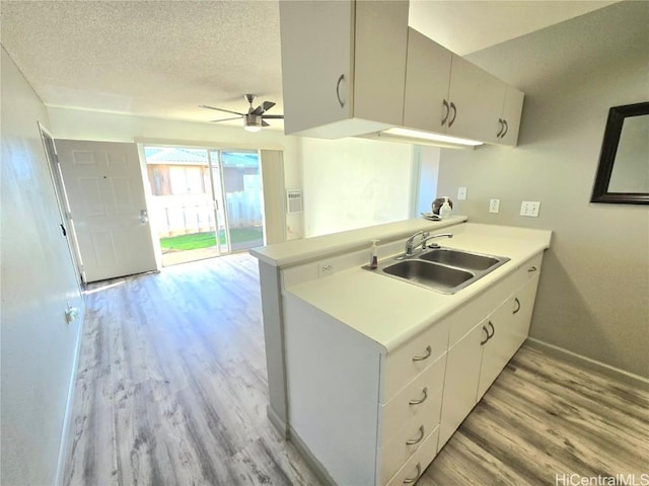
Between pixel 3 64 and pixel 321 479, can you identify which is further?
pixel 3 64

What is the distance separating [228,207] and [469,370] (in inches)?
193

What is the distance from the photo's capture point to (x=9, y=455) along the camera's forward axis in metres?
0.95

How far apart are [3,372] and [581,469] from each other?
261 centimetres

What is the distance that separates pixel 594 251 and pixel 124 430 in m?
3.31

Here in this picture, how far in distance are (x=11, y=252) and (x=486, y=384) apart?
2.75 m

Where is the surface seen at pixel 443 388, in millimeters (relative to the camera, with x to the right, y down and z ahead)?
(550, 671, 1231)

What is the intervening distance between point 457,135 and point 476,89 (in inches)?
12.9

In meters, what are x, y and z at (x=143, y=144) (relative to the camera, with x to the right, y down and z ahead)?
(-2.75, -1.50, 4.05)

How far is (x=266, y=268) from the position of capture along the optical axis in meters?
1.36

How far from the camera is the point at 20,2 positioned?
1.42m

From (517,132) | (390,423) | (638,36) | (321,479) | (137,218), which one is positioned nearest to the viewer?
(390,423)

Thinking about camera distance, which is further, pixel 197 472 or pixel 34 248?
pixel 34 248

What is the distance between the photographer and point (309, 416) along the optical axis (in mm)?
1327

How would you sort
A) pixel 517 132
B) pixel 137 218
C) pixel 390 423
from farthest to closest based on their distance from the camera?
pixel 137 218 > pixel 517 132 > pixel 390 423

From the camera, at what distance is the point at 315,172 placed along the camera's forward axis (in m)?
5.45

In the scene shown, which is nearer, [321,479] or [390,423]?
[390,423]

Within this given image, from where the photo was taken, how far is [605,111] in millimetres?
1735

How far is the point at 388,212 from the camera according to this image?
3.98 meters

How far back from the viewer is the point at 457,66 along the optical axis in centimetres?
144

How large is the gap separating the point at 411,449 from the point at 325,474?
452 mm

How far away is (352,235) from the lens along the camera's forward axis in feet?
5.58

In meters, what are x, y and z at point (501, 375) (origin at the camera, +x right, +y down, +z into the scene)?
(1.30, 0.97, 1.96)
